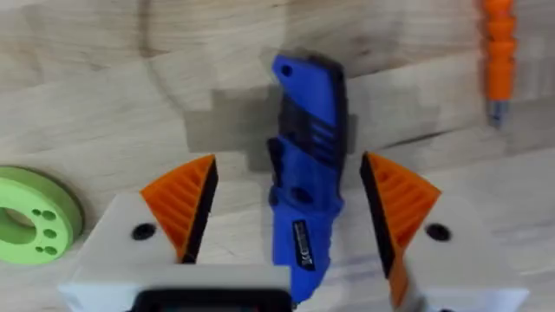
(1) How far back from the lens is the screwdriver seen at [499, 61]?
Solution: Roughly 208 mm.
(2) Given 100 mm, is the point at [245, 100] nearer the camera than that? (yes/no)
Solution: No.
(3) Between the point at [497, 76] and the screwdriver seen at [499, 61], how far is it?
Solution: Roughly 11 mm.
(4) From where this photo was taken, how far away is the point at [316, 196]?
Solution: Roughly 218 mm.
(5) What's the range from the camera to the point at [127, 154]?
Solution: Roughly 246 mm.
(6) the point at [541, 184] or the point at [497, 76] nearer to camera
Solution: The point at [497, 76].
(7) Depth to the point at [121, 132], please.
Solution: Roughly 238 mm.
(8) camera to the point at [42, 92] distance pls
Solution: Roughly 223 mm.
